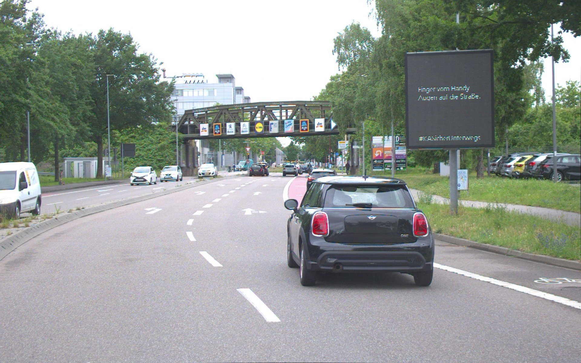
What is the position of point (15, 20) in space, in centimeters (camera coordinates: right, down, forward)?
(-2010, -1155, 7648)

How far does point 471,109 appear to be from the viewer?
2876cm

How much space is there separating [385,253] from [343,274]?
0.56 m

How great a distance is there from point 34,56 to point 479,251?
53409 mm

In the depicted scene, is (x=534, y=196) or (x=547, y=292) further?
(x=534, y=196)

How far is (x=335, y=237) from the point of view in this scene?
1237 centimetres

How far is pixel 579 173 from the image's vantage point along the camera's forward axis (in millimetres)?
50639

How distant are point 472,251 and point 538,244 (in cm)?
170

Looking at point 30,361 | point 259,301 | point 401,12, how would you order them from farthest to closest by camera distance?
point 401,12 → point 259,301 → point 30,361

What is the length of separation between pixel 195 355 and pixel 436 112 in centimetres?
2145

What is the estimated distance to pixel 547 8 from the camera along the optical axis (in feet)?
93.5

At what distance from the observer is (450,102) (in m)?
28.9

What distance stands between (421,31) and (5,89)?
2624cm

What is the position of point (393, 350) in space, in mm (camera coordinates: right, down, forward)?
(885, 1448, 8755)

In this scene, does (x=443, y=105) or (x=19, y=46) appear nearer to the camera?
(x=443, y=105)

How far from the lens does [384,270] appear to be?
1222cm

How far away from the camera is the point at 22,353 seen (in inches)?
333

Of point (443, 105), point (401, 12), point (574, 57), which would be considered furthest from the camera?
point (401, 12)

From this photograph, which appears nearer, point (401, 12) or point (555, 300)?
point (555, 300)

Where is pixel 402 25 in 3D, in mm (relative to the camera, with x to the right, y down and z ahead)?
(7109, -9448, 64711)

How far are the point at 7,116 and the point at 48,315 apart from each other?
6656 centimetres

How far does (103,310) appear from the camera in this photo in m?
11.1

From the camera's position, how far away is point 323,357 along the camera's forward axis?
27.7 ft
